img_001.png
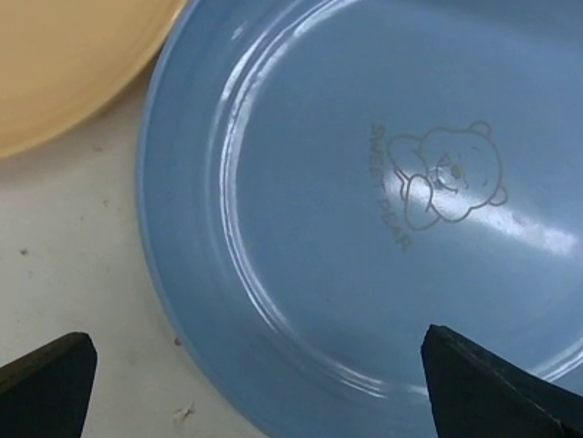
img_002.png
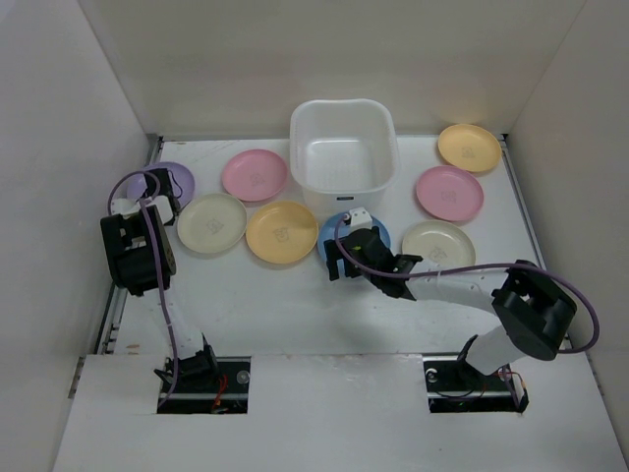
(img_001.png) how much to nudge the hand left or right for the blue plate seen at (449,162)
Right by 6.5 centimetres
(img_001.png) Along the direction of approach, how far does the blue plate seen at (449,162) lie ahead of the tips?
7.4 centimetres
